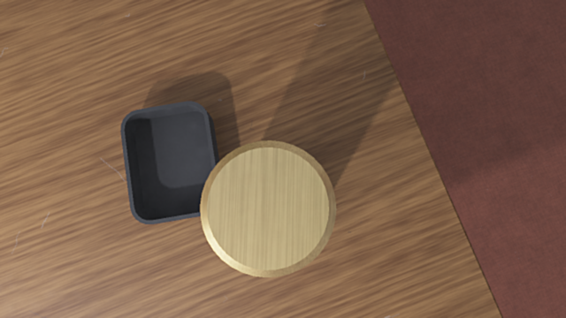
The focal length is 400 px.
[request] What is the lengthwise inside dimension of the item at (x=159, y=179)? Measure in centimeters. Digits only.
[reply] 8.0
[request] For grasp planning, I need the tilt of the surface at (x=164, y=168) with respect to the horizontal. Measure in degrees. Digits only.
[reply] 0
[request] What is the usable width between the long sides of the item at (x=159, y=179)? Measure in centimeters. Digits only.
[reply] 6.0
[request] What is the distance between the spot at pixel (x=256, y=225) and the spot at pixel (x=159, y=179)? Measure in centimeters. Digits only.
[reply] 14.9
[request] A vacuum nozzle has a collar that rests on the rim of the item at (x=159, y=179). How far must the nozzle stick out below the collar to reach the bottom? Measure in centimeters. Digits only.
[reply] 2.0
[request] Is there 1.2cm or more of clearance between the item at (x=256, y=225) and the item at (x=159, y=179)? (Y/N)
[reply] N
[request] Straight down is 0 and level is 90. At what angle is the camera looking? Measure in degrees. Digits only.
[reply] 7
